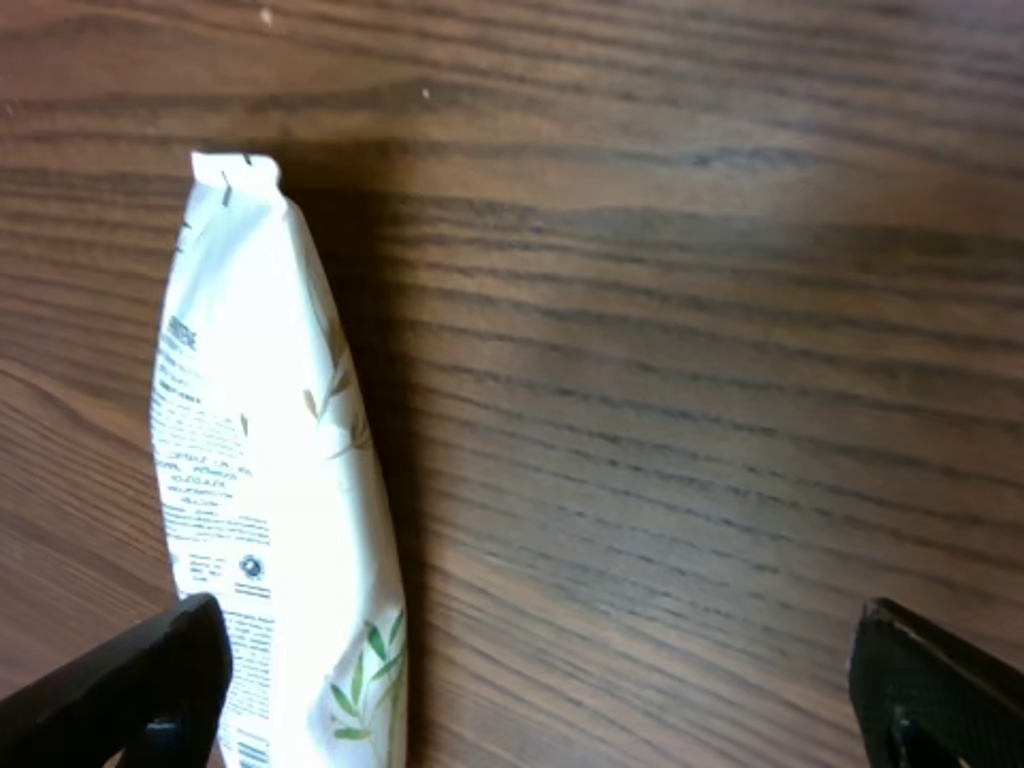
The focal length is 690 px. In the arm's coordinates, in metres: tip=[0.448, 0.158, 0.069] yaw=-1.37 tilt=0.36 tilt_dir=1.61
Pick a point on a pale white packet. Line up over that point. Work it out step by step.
Pale white packet: at (265, 455)
Spot straight below the gripper: (649, 424)
Gap right in the image ≈ -0.089 m
Gap up in the image ≈ -0.011 m
Image right, in the arm's axes = (cos(yaw), sin(yaw)) = (cos(-1.37), sin(-1.37)) = (0.199, -0.980)
Image up, in the arm's axes = (-sin(yaw), cos(yaw)) = (0.980, 0.199)
Move = gap right × image right + gap up × image up = -0.089 × (0.199, -0.980) + (-0.011) × (0.980, 0.199) = (-0.028, 0.085) m
New position = tip + move = (0.448, 0.158) + (-0.028, 0.085) = (0.420, 0.243) m
Distance to move = √((-0.028)² + 0.085²) = 0.089 m
Lined up already (within 0.02 m)? 0.089 ≥ 0.02, so no
